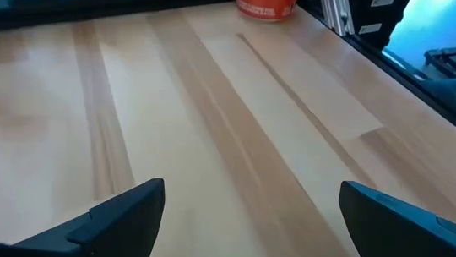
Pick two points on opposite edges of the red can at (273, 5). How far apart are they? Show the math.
Real size ≈ 6.0 cm
Endpoints: (237, 5), (294, 5)
Apparent size = 294 − 237 = 57 px
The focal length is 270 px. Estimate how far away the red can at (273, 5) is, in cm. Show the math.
Depth = focal length × real size / apparent size = 270 × 6.0 / 57 = 28.4 cm
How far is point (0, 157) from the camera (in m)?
0.159
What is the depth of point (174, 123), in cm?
18.6
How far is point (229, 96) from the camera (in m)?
0.208
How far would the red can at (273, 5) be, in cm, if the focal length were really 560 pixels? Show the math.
Depth = focal length × real size / apparent size = 560 × 6.0 / 57 = 58.9 cm
